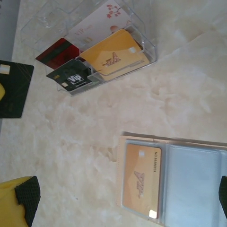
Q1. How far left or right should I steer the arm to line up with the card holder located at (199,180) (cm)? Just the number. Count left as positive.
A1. -7.6

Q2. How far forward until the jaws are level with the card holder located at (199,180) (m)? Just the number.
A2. 0.080

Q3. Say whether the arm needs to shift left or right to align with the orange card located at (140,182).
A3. right

